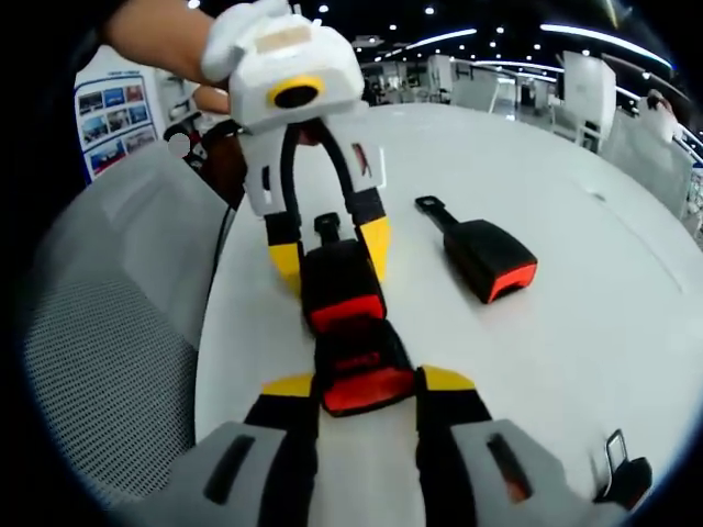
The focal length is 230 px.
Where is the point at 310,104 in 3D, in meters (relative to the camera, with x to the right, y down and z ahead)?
(-0.027, -0.090, 0.102)

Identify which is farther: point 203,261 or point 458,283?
point 203,261

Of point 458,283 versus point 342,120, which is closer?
point 342,120

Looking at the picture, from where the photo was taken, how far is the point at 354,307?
0.135 meters

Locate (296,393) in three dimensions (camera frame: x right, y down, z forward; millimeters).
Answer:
(-26, 51, 83)

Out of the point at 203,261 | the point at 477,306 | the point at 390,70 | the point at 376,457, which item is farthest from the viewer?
the point at 390,70

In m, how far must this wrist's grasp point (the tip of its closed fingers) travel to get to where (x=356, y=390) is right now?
0.026

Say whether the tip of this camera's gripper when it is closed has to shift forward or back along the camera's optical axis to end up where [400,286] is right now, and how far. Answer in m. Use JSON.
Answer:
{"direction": "forward", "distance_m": 0.049}

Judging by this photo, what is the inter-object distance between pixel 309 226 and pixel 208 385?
0.193 meters

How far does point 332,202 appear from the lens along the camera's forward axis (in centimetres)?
29.0

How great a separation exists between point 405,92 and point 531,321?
6.082 metres

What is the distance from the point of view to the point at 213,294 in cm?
19.8

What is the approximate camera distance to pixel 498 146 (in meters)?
0.426

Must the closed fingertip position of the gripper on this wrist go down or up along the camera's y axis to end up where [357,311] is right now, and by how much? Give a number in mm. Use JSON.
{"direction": "up", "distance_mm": 37}

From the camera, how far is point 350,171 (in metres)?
0.148

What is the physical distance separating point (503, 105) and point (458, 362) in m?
6.091

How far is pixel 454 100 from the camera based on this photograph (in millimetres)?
1262

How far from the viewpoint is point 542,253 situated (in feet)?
0.567

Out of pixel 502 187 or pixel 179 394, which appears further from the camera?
pixel 502 187

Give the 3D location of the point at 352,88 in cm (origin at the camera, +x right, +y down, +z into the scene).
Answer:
(-0.4, -9.6, 9.5)

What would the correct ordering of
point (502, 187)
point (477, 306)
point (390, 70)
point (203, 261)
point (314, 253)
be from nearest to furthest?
point (477, 306), point (314, 253), point (203, 261), point (502, 187), point (390, 70)

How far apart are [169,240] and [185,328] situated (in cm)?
10.6

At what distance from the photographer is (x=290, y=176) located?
0.495ft

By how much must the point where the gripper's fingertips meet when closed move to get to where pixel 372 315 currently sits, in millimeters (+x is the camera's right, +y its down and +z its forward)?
(4, -33, 13)

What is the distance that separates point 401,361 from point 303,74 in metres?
0.147

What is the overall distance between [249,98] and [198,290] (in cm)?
21.4

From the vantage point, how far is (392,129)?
61.3 centimetres
